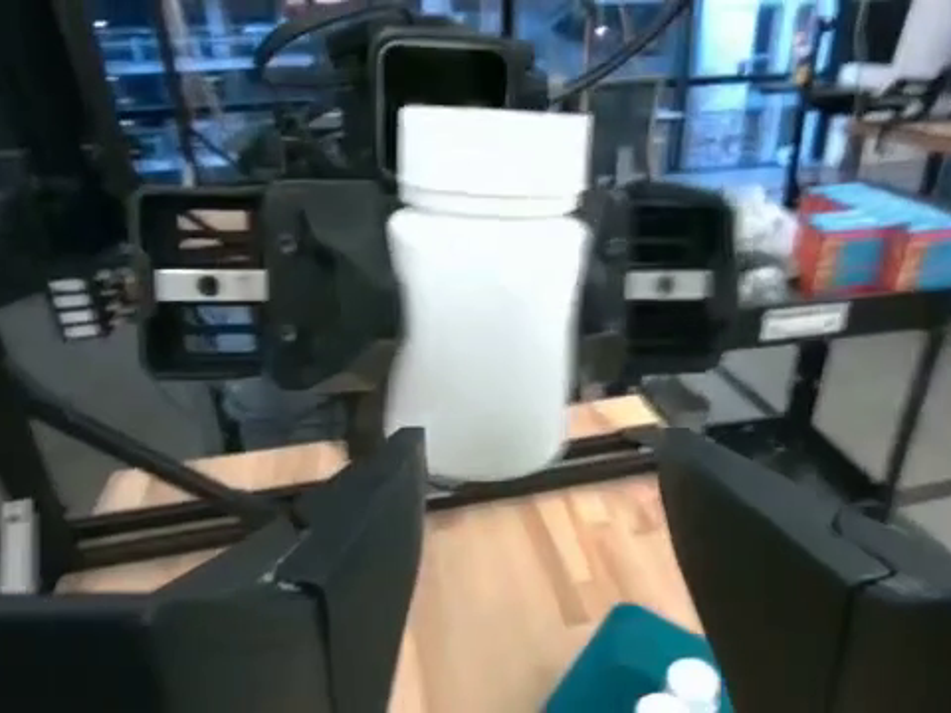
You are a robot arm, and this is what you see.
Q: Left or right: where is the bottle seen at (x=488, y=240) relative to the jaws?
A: Looks like left.
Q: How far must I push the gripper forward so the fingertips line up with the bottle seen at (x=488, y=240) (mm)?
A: 15 millimeters ahead.
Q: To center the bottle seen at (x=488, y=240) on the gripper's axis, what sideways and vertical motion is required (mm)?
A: Move the gripper 12 millimeters to the left and 35 millimeters up.
